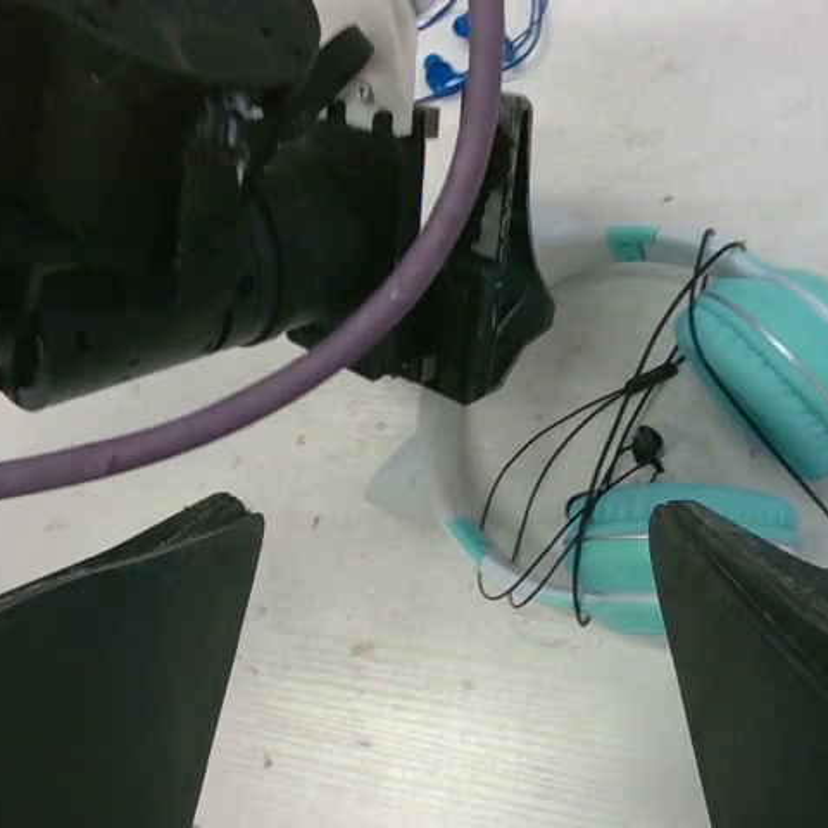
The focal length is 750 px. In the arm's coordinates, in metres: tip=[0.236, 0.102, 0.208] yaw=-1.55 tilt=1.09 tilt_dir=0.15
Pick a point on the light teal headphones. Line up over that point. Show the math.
Light teal headphones: pixel (784, 345)
Spot straight below the gripper: (565, 541)
Gap right in the picture ≈ 0.088 m
Gap up in the picture ≈ 0.067 m
Picture right, in the arm's axes = (cos(yaw), sin(yaw)) = (cos(-1.55), sin(-1.55)) = (0.021, -1.000)
Picture up, in the arm's axes = (-sin(yaw), cos(yaw)) = (1.000, 0.021)
Move = gap right × picture right + gap up × picture up = 0.088 × (0.021, -1.000) + 0.067 × (1.000, 0.021) = (0.069, -0.087) m
New position = tip + move = (0.236, 0.102) + (0.069, -0.087) = (0.305, 0.015) m
Length of the move = √(0.069² + (-0.087)²) = 0.111 m
Lined up already (within 0.02 m)? 0.111 ≥ 0.02, so no
